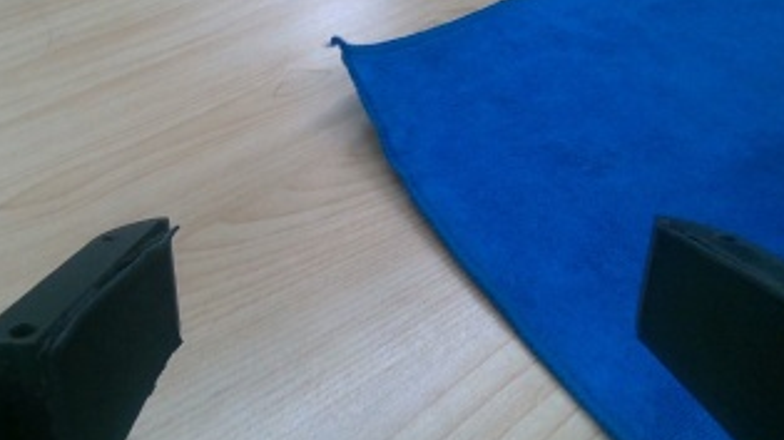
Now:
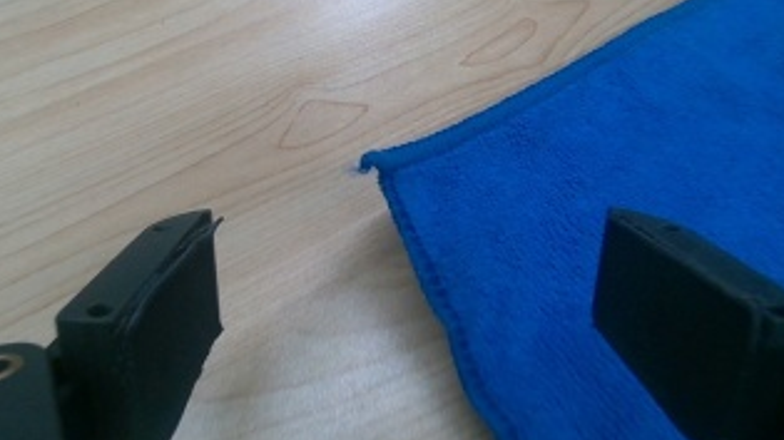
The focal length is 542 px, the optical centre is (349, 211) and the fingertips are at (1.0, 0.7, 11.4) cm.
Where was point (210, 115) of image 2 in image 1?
[229, 78]
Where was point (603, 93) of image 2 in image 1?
[482, 34]
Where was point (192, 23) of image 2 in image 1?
[216, 26]
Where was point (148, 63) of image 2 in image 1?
[187, 50]
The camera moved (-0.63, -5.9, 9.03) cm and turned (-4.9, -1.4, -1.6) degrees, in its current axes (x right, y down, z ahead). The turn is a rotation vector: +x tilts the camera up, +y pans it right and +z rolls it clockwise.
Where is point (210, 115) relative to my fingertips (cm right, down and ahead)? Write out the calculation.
Match in image 1: (229, 78)
Lens distortion: small
With the camera's turn undone = (229, 78) rotated by (4.9, 1.4, 1.6) degrees = (244, 25)
Parallax in y = 25 - 115 = -90 px
Pixels from centre = 25 - 211 = -186 px
Depth = (focal length * move down - pixels from centre * move ahead) / parallax = (542 * (-5.9) - (-186) * 9.03) / (-90) = (-3197.8 - (-1679.58)) / (-90) = -1518.22 / (-90) = 16.9 cm
Right of the camera = (x - centre x) * depth / focal length = (210 - 349) * 16.9 / 542 = -4.3 cm
Down from the camera = (y - centre y) * depth / focal length = (115 - 211) * 16.9 / 542 = -3.0 cm
Offset = (right, down, depth) - fingertips = (-4.3, -3.0, 16.9) - (1.0, 0.7, 11.4) = (-5.3, -3.7, 5.5) cm
Is that point where the fingertips would close? no
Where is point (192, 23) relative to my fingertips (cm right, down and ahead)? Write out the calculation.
Match in image 1: (216, 26)
Lens distortion: small
With the camera's turn undone = (216, 26) rotated by (4.9, 1.4, 1.6) degrees = (232, -30)
Parallax in y = -30 - 23 = -53 px
Pixels from centre = -30 - 211 = -241 px
Depth = (focal length * move down - pixels from centre * move ahead) / parallax = (542 * (-5.9) - (-241) * 9.03) / (-53) = (-3197.8 - (-2176.23)) / (-53) = -1021.57 / (-53) = 19.3 cm
Right of the camera = (x - centre x) * depth / focal length = (192 - 349) * 19.3 / 542 = -5.6 cm
Down from the camera = (y - centre y) * depth / focal length = (23 - 211) * 19.3 / 542 = -6.7 cm
Offset = (right, down, depth) - fingertips = (-5.6, -6.7, 19.3) - (1.0, 0.7, 11.4) = (-6.6, -7.4, 7.9) cm
Is that point where the fingertips would close? no
